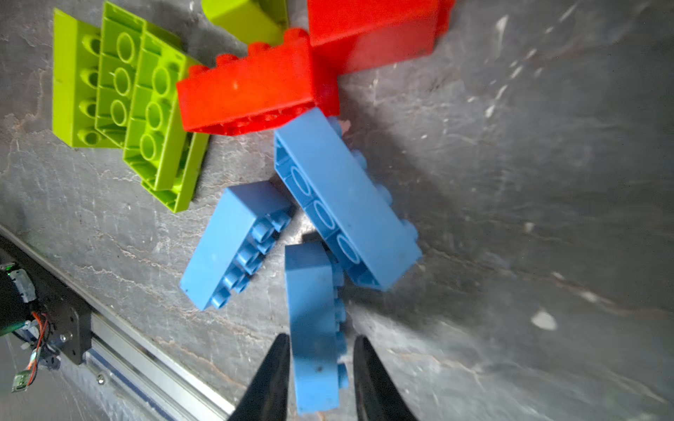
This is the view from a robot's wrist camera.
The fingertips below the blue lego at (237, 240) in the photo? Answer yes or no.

yes

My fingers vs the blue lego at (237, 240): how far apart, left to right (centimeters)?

left 4.0 centimeters

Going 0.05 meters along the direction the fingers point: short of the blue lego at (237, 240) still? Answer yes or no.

no

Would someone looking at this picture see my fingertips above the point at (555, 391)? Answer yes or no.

yes

